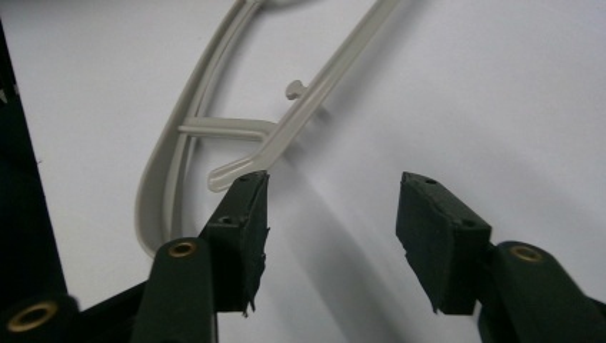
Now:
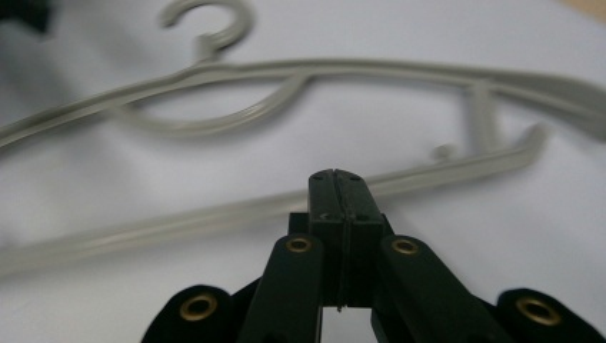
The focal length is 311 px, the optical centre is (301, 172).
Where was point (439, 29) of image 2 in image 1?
out of view
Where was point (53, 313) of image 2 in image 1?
[249, 57]
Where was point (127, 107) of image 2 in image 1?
out of view
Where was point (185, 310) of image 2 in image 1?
on the gripper
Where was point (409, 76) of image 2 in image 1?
out of view
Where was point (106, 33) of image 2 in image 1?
out of view
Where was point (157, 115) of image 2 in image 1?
out of view
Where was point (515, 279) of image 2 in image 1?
out of view
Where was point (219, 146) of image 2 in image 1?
out of view
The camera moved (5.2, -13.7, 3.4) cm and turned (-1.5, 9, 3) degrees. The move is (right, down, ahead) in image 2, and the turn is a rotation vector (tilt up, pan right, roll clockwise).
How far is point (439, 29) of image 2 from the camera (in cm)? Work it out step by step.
Match in image 1: out of view, so can't triangulate
Depth by eye: about 21.5 cm
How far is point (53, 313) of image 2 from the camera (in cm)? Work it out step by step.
Match in image 1: (249, 57)
Lens distortion: small
Corrected for the turn = (249, 57) rotated by (1.5, -9, -3) degrees = (190, 47)
Parallax in y = 47 - 313 = -266 px
Pixels from centre = 47 - 172 = -125 px
Depth = (focal length * move down - pixels from centre * move ahead) / parallax = (311 * (-13.7) - (-125) * 3.4) / (-266) = (-4260.7 - (-425)) / (-266) = -3835.7 / (-266) = 14.4 cm
